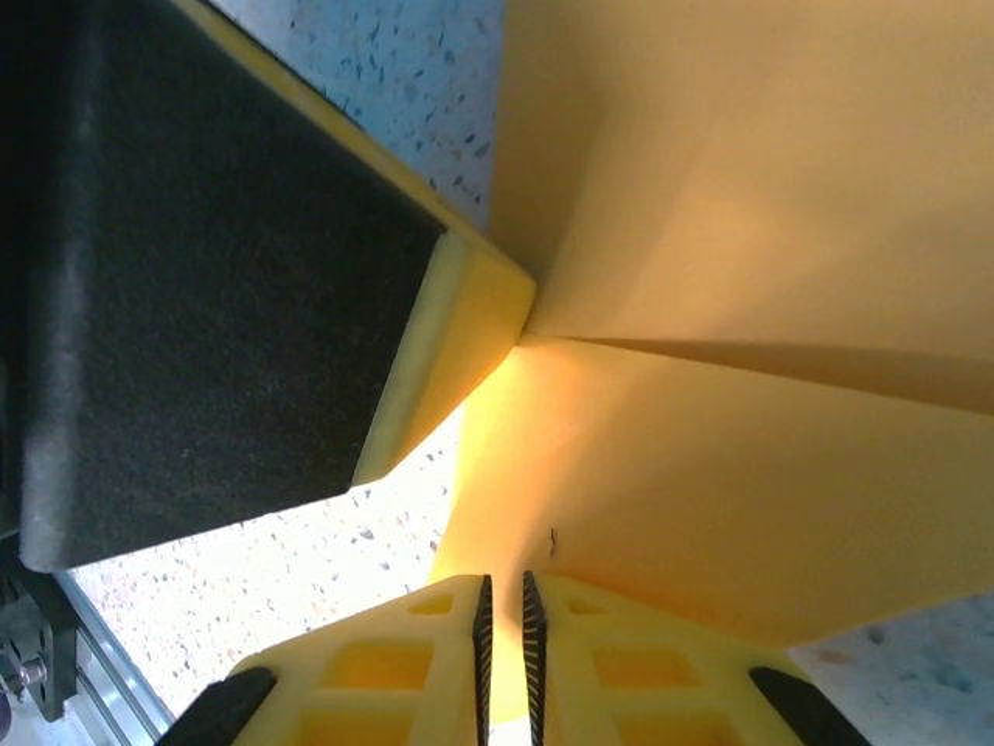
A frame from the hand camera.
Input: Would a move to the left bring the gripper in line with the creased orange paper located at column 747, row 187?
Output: no
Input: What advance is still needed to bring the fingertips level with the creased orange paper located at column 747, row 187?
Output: Close to 1.4 cm.
